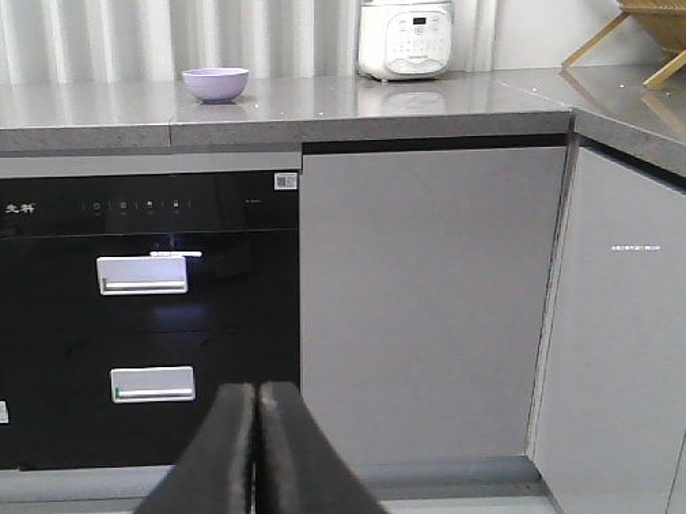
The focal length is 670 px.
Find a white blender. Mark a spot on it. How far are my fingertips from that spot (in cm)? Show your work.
Where the fingertips would meet: at (259, 432), depth ≈ 12.0 cm
White blender: at (405, 19), depth ≈ 147.1 cm
Forward = object depth - fingertip depth = 147.1 - 12.0 = 135.1 cm
Right of the fingertips ≈ 31.8 cm
Down from the fingertips ≈ -56.1 cm
Straight-line distance = √(forward² + right² + down²) = √(135.1² + 31.8² + (-56.1)²) = 149.7 cm
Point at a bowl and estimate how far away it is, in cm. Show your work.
Position in the image: (212, 84)
Opposite edges: (186, 85), (245, 85)
Size in the image = 245 - 186 = 59 px
Real size ≈ 11.3 cm
Depth = focal length × real size / size in the image = 670 × 11.3 / 59 = 128.3 cm
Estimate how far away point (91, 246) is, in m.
1.225
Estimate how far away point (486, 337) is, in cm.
130.2
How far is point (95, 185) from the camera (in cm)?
118.2
